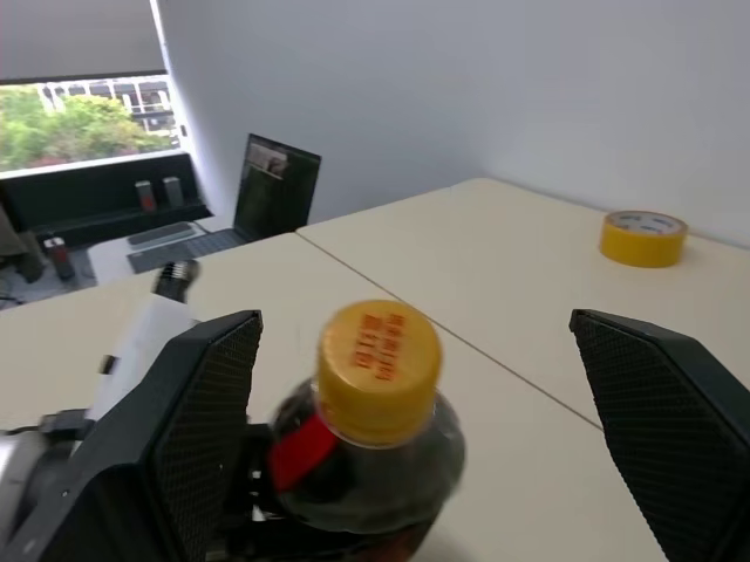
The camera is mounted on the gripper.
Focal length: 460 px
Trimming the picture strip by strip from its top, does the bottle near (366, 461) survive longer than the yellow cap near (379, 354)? yes
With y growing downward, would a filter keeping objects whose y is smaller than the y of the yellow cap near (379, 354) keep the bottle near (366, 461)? no
